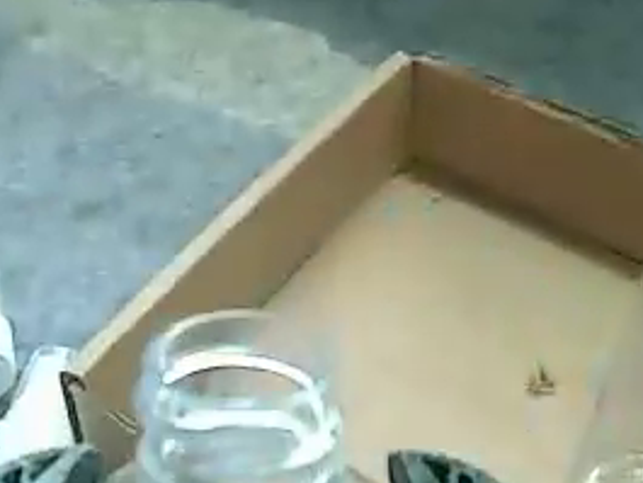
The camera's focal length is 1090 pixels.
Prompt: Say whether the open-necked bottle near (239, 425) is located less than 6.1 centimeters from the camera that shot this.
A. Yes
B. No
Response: B

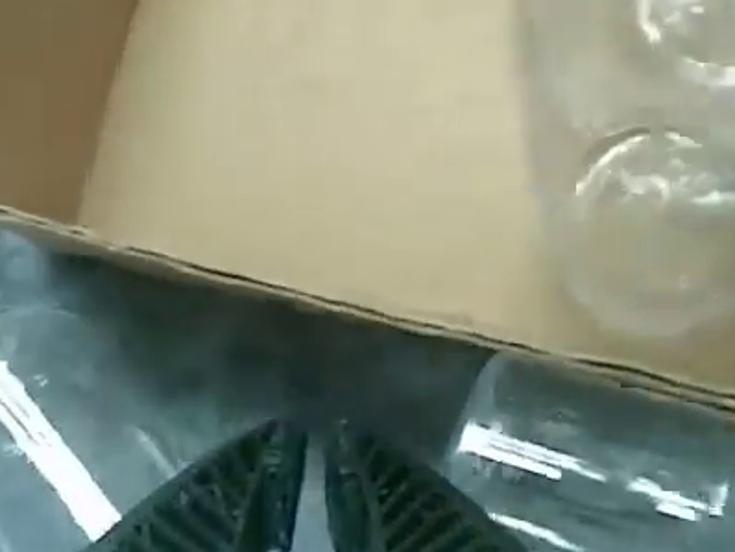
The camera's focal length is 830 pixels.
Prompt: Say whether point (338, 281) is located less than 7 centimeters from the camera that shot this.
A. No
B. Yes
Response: A

